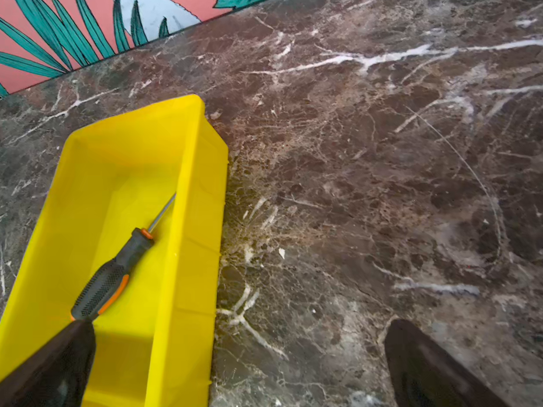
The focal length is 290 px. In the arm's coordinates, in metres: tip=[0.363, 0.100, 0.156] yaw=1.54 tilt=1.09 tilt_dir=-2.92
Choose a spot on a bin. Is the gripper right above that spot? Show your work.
Bin: at (185, 305)
Where the gripper would land: (322, 352)
Gap right in the image ≈ -0.078 m
Gap up in the image ≈ 0.026 m
Image right, in the arm's axes = (cos(yaw), sin(yaw)) = (cos(1.54), sin(1.54)) = (0.031, 1.000)
Image up, in the arm's axes = (-sin(yaw), cos(yaw)) = (-1.000, 0.031)
Move = gap right × image right + gap up × image up = -0.078 × (0.031, 1.000) + 0.026 × (-1.000, 0.031) = (-0.028, -0.077) m
New position = tip + move = (0.363, 0.100) + (-0.028, -0.077) = (0.335, 0.023) m
Length of the move = √((-0.028)² + (-0.077)²) = 0.082 m
Lined up (within 0.02 m)? 0.082 ≥ 0.02, so no
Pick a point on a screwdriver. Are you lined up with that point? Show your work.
Screwdriver: at (113, 278)
Where the gripper would land: (322, 352)
Gap right in the image ≈ -0.177 m
Gap up in the image ≈ 0.059 m
Image right, in the arm's axes = (cos(yaw), sin(yaw)) = (cos(1.54), sin(1.54)) = (0.031, 1.000)
Image up, in the arm's axes = (-sin(yaw), cos(yaw)) = (-1.000, 0.031)
Move = gap right × image right + gap up × image up = -0.177 × (0.031, 1.000) + 0.059 × (-1.000, 0.031) = (-0.064, -0.175) m
New position = tip + move = (0.363, 0.100) + (-0.064, -0.175) = (0.299, -0.075) m
Length of the move = √((-0.064)² + (-0.175)²) = 0.186 m
Lined up (within 0.02 m)? 0.186 ≥ 0.02, so no
